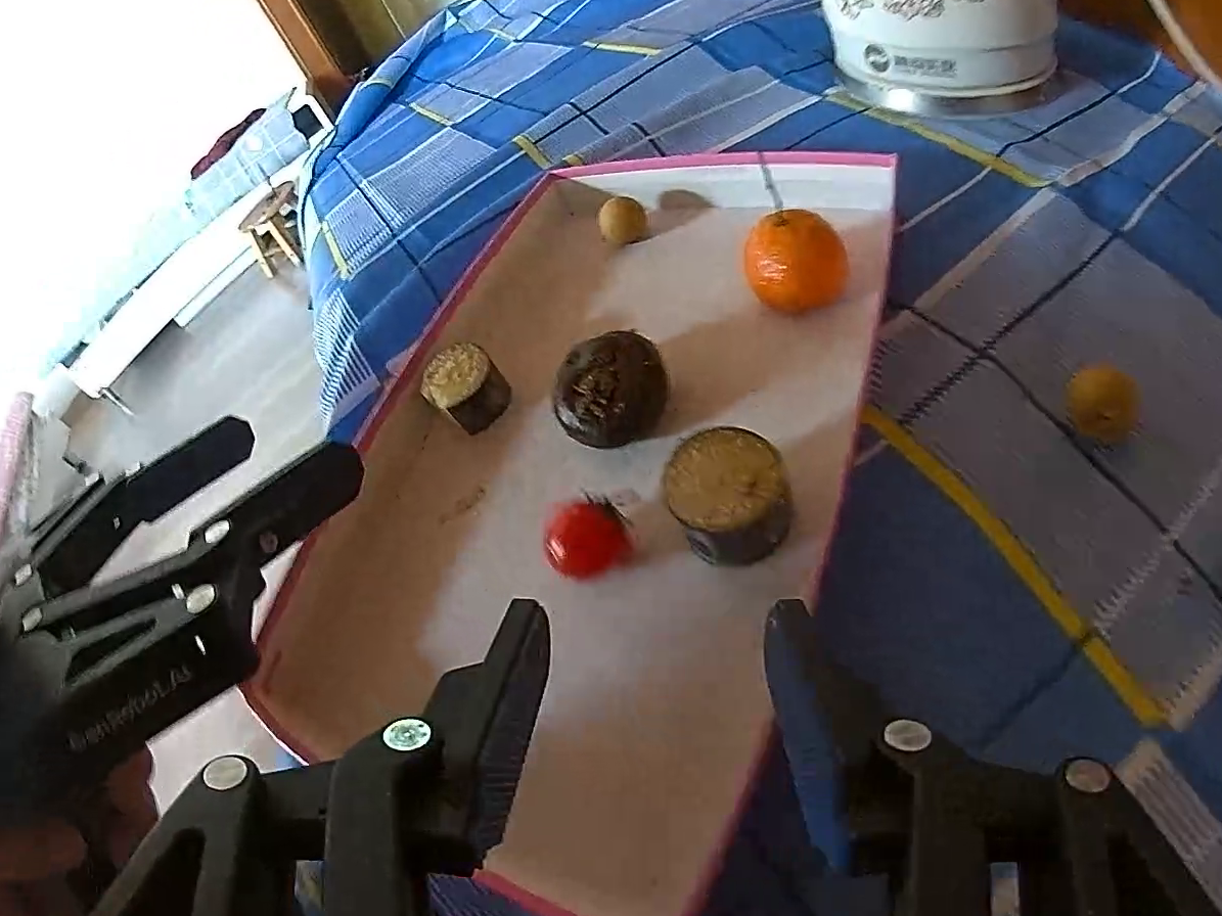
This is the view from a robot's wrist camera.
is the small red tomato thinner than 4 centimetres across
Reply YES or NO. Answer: YES
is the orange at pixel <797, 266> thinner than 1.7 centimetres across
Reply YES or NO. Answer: NO
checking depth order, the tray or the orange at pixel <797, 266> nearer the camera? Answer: The tray
